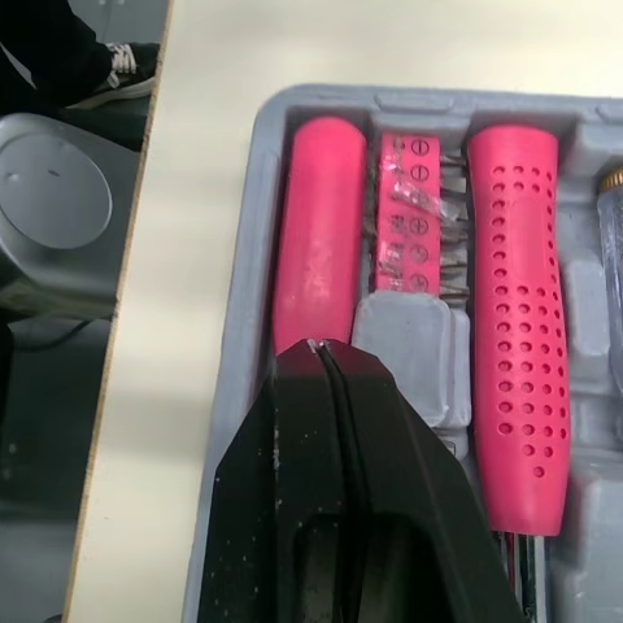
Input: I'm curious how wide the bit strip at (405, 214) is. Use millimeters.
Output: 16 millimeters
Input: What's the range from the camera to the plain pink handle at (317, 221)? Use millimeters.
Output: 123 millimeters
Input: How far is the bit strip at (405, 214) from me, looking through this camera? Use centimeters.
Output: 12.5 centimeters
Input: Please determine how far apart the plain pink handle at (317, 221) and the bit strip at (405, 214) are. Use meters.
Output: 0.022 meters
